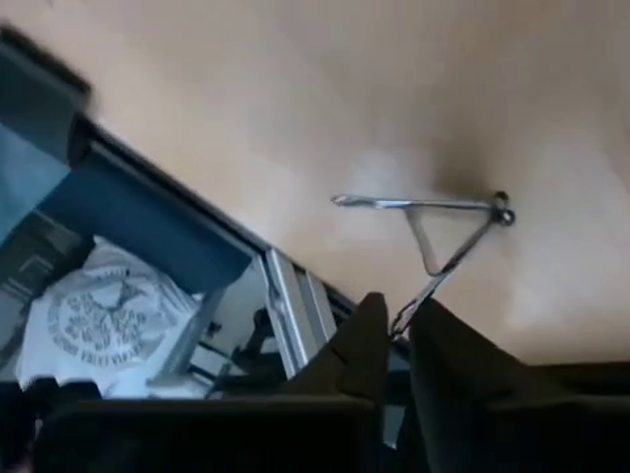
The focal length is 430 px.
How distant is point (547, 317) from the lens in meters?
0.130

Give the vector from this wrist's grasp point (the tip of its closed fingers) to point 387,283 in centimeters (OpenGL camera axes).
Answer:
(0.5, 0.3, -3.9)

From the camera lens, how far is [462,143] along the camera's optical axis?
0.090 m

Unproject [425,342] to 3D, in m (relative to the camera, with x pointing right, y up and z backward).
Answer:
(0.021, -0.020, -0.080)

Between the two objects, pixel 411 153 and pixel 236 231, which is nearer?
pixel 411 153

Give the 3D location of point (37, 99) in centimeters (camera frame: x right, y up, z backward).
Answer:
(-7.9, 3.9, -12.8)

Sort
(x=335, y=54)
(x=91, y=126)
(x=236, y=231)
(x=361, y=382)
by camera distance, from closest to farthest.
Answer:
1. (x=361, y=382)
2. (x=335, y=54)
3. (x=91, y=126)
4. (x=236, y=231)

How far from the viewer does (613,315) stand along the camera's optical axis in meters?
0.117

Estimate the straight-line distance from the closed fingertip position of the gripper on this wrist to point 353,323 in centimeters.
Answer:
2.6

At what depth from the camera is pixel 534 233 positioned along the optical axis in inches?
4.05

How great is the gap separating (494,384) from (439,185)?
0.180ft

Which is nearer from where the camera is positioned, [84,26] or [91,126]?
[84,26]

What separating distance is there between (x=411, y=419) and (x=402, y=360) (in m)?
0.041

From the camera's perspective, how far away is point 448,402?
68mm

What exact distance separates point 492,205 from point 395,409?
0.150 metres

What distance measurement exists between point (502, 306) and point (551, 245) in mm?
36

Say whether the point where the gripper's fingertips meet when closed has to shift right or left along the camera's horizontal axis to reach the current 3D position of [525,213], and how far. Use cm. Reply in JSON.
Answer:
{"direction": "right", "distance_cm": 3.1}

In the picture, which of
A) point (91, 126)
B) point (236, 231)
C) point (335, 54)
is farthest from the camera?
point (236, 231)

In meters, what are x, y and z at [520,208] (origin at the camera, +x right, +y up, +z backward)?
(0.050, 0.007, -0.098)

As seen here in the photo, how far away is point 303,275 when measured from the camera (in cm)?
16.2

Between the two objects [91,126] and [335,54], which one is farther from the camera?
[91,126]

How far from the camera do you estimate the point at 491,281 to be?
0.410ft

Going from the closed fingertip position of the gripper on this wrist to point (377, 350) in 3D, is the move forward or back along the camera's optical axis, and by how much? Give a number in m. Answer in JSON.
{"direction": "back", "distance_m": 0.036}

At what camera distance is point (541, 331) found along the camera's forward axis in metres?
0.138

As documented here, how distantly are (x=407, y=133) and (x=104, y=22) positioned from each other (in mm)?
72

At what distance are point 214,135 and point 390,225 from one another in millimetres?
54

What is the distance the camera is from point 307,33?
0.083 m
